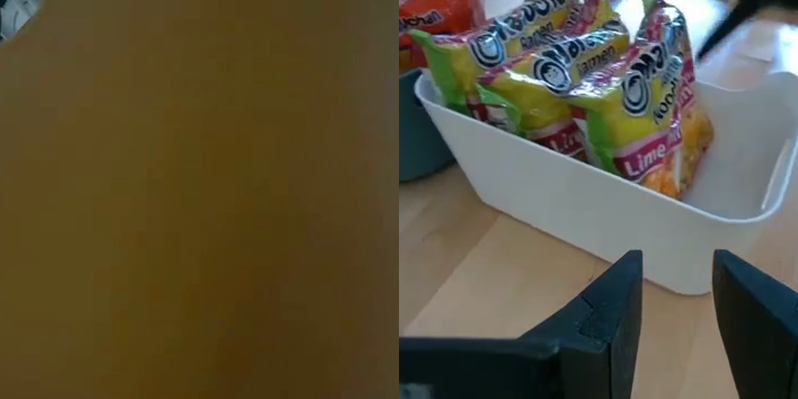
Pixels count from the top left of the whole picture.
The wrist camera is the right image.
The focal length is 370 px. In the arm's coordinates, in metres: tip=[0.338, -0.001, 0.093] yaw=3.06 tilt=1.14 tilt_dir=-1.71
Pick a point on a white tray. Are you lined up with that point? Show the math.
White tray: at (617, 207)
Spot straight below the gripper: (640, 380)
Gap right in the picture ≈ -0.019 m
Gap up in the picture ≈ 0.057 m
Picture right, in the arm's axes = (cos(yaw), sin(yaw)) = (cos(3.06), sin(3.06)) = (-0.997, 0.082)
Picture up, in the arm's axes = (-sin(yaw), cos(yaw)) = (-0.082, -0.997)
Move = gap right · picture right + gap up · picture up = -0.019 · (-0.997, 0.082) + 0.057 · (-0.082, -0.997) = (0.014, -0.058) m
Goal = tip + move = (0.338, -0.001) + (0.014, -0.058) = (0.352, -0.059) m
Length of the move = √(0.014² + (-0.058)²) = 0.060 m
Lined up (within 0.02 m)? 0.060 ≥ 0.02, so no
